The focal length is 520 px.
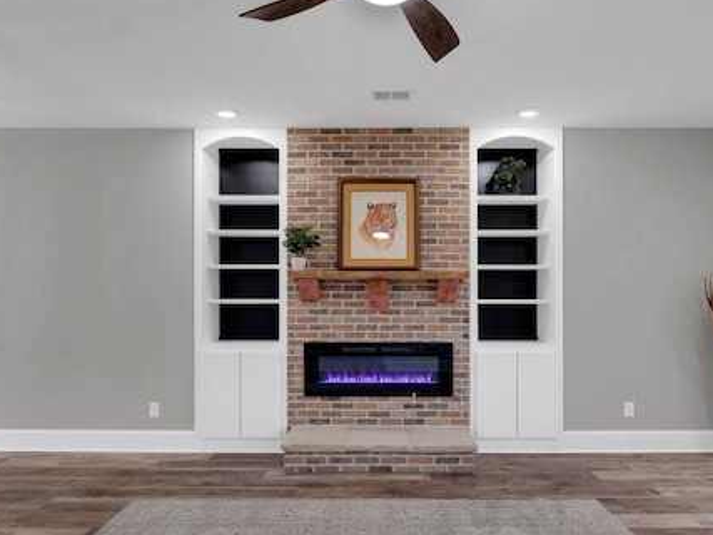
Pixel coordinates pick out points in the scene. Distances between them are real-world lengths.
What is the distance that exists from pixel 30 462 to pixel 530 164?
15.1 ft

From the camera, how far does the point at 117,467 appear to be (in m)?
3.88

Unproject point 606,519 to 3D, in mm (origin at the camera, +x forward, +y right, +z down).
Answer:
(2861, 1413, 1417)

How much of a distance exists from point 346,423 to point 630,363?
231 centimetres

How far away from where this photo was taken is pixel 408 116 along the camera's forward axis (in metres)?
3.92

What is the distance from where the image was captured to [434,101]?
11.8 ft

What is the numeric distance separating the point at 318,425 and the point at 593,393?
7.23ft

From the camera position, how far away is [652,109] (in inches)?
146

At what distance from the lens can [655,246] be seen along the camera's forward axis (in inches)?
161

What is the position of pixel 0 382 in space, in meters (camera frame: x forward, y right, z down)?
(4.32, -2.85, 0.92)

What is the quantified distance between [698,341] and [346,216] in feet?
9.72

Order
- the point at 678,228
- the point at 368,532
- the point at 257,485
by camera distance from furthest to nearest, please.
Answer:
1. the point at 678,228
2. the point at 257,485
3. the point at 368,532

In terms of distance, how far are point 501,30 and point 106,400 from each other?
3910mm

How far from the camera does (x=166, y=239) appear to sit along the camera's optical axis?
14.2 ft

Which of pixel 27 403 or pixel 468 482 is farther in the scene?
pixel 27 403

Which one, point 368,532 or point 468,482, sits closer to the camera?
point 368,532

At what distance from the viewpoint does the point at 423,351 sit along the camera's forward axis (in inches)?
164

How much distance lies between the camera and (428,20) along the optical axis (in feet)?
6.97

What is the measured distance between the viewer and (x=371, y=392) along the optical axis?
13.7 ft

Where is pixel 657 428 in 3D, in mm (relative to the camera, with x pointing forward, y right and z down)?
(4039, 2393, 1283)

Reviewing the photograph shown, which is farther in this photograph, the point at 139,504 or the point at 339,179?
the point at 339,179

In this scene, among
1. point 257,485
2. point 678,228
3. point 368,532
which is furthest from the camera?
point 678,228

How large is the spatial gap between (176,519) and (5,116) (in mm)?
3199
